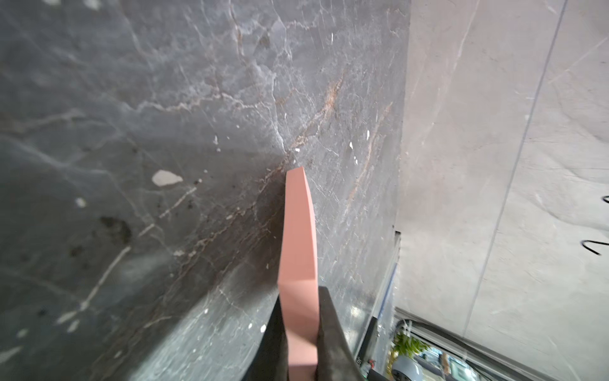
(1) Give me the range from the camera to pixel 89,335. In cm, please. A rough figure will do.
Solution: The depth is 6 centimetres.
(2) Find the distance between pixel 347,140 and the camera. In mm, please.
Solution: Approximately 190 millimetres.
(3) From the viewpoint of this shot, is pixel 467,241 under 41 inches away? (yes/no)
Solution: yes
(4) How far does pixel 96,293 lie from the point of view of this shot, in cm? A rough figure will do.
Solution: 6 centimetres.
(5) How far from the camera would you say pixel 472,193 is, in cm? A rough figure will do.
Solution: Estimated at 43 centimetres.
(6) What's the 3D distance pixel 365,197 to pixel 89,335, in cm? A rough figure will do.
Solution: I get 24 centimetres.
